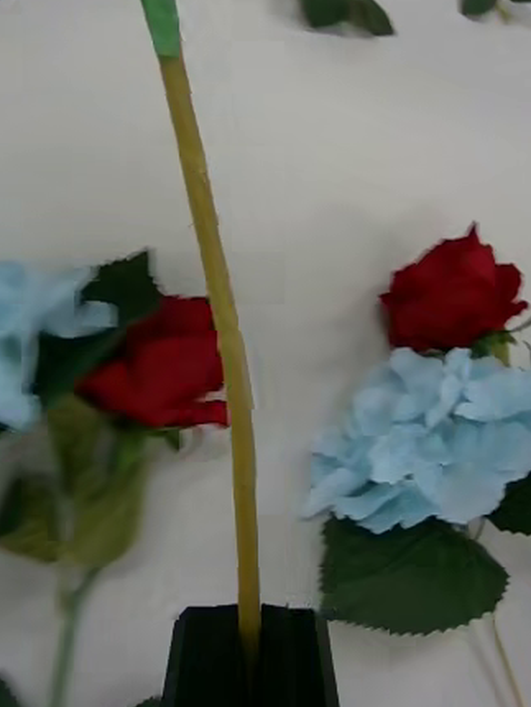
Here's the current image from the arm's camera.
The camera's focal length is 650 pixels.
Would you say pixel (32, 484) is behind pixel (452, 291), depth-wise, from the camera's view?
no

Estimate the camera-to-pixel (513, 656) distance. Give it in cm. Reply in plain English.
It's 41.1 centimeters away.

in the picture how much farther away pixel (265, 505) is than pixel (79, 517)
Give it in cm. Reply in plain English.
It's 6.7 centimeters farther away.

